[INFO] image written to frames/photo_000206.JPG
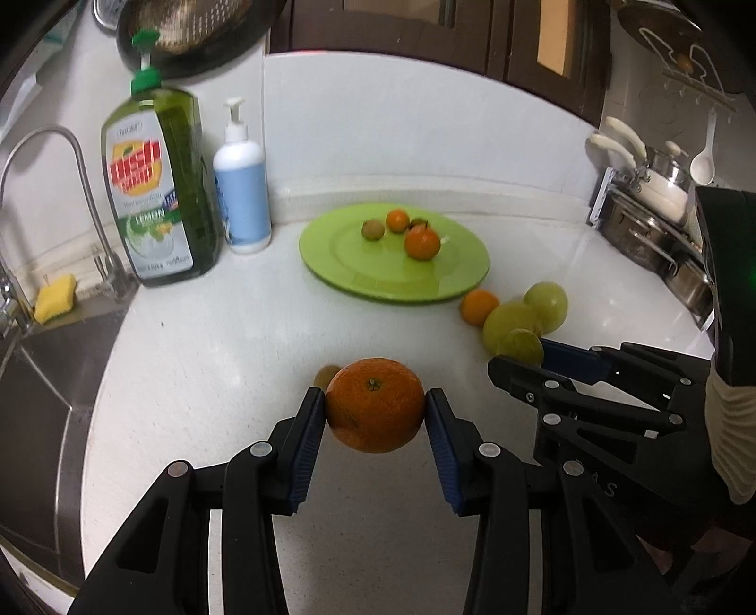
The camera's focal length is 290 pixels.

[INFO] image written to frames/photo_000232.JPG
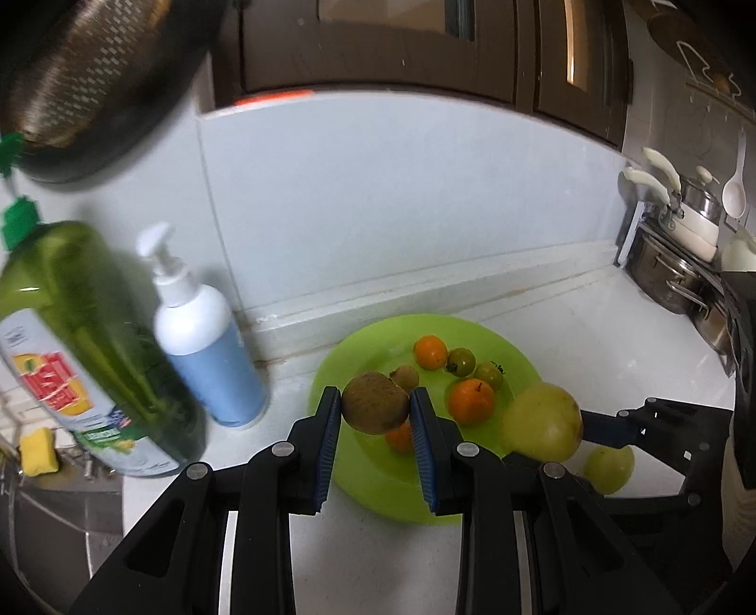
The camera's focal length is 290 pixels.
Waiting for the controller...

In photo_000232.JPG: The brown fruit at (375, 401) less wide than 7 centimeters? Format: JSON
{"estimate": true}
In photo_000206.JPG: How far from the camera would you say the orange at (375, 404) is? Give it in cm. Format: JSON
{"estimate_cm": 10}
